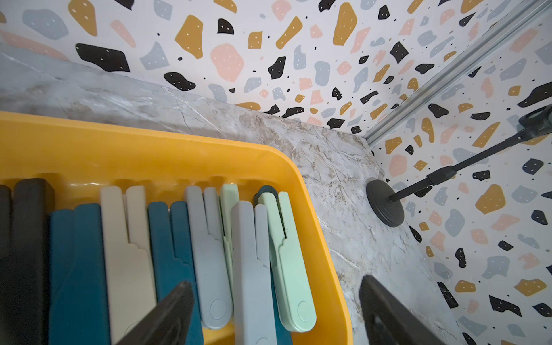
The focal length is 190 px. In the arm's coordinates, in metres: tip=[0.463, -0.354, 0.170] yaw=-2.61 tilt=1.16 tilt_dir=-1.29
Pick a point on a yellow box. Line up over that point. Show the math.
Yellow box: pixel (87, 156)
Spot straight below the gripper: (210, 308)
Error right in the image ≈ -0.133 m
Error up in the image ≈ 0.103 m
Image right, in the arm's axes = (cos(yaw), sin(yaw)) = (cos(-2.61), sin(-2.61)) = (-0.862, -0.507)
Image up, in the arm's axes = (-sin(yaw), cos(yaw)) = (0.507, -0.862)
Move = error right × image right + error up × image up = -0.133 × (-0.862, -0.507) + 0.103 × (0.507, -0.862) = (0.167, -0.021) m
Goal = tip + move = (0.463, -0.354) + (0.167, -0.021) = (0.630, -0.375) m
Distance to move = √(0.167² + (-0.021)²) = 0.168 m
Lined up before the move (within 0.02 m)? 0.168 ≥ 0.02, so no
